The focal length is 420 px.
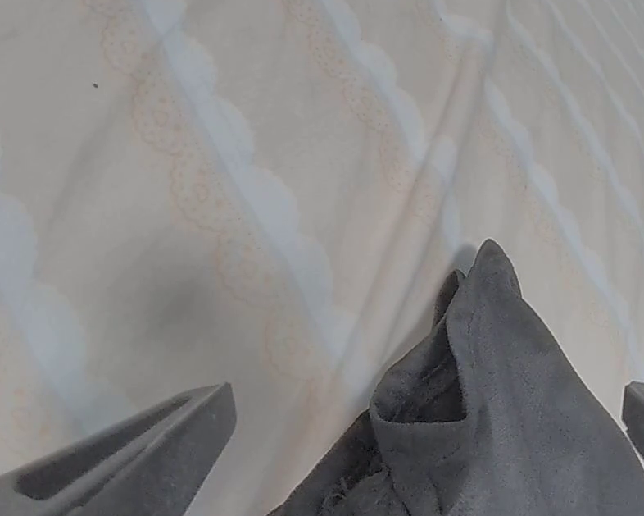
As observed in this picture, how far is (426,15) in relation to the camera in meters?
0.20

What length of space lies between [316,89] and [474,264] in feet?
0.32

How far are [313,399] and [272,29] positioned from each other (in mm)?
141

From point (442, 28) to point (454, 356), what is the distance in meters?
0.17

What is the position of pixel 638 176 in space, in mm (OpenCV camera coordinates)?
(241, -56, 264)

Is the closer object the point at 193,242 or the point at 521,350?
the point at 193,242

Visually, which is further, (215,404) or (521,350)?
(521,350)

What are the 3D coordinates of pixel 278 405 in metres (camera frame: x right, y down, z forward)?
(-0.014, 0.046, 0.135)

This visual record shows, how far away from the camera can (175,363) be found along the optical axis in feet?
0.41

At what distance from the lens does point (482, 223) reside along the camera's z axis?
0.611 feet

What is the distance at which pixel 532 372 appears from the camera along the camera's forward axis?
0.538 ft

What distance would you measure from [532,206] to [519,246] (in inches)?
1.10

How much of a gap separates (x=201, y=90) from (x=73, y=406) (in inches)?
4.24

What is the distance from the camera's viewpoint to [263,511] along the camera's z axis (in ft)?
0.41

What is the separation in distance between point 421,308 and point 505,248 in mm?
60

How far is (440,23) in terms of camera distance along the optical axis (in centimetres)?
20.6

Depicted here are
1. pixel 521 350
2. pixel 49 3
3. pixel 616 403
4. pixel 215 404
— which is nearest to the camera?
pixel 215 404

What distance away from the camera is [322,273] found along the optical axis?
0.15 metres

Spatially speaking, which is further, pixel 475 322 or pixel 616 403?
pixel 616 403

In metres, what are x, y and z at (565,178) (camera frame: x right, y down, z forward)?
(0.143, -0.044, 0.221)

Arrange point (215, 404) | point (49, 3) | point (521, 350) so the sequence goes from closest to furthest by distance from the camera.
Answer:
1. point (215, 404)
2. point (49, 3)
3. point (521, 350)

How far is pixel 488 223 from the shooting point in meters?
0.19

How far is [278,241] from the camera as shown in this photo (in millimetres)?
147
